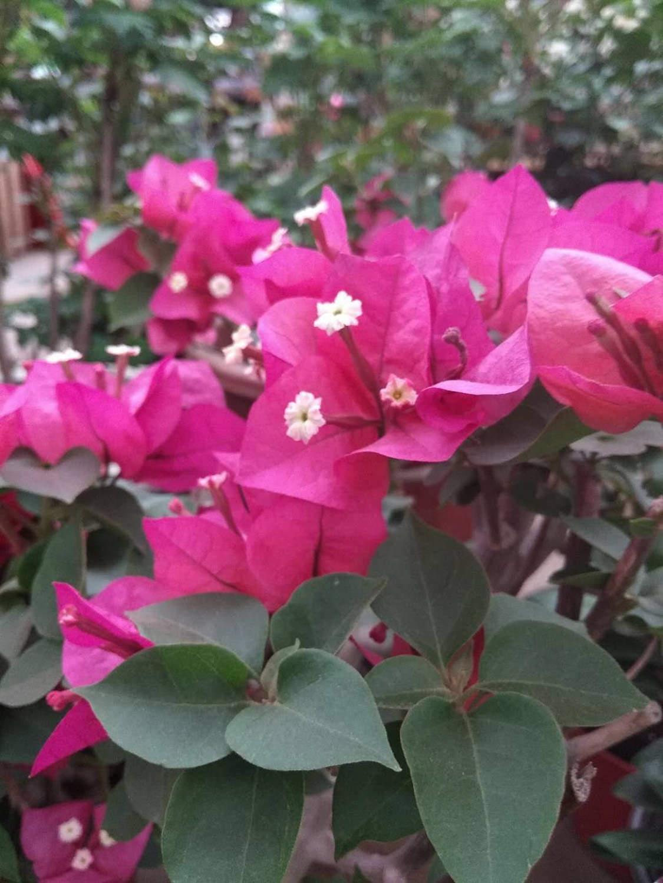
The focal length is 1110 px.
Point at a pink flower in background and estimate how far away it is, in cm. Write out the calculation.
Location: (261, 544)
Edge pixels: (155, 551), (385, 535)
Span in the image = √((385 − 155)² + (551 − 535)²) = 231 px
Physical span ≈ 6.4 cm
Depth = focal length × physical span ÷ span in the image = 1110 × 6.4 ÷ 231 = 30.8 cm
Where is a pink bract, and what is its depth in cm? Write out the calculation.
Location: (109, 257)
Edge pixels: (79, 249), (148, 268)
Span in the image = √((148 − 79)² + (268 − 249)²) = 72 px
Physical span ≈ 3.3 cm
Depth = focal length × physical span ÷ span in the image = 1110 × 3.3 ÷ 72 = 50.9 cm
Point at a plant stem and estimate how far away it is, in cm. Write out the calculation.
Location: (574, 541)
Edge pixels: (569, 617), (589, 462)
Span in the image = √((589 − 569)² + (617 − 462)²) = 156 px
Physical span ≈ 5.0 cm
Depth = focal length × physical span ÷ span in the image = 1110 × 5.0 ÷ 156 = 35.6 cm
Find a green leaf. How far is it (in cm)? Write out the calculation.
Location: (312, 719)
Edge pixels: (227, 729), (376, 710)
Span in the image = √((376 − 227)² + (729 − 710)²) = 150 px
Physical span ≈ 3.5 cm
Depth = focal length × physical span ÷ span in the image = 1110 × 3.5 ÷ 150 = 25.9 cm
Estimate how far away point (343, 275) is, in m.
0.295
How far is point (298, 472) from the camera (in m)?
0.294
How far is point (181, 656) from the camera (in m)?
0.272
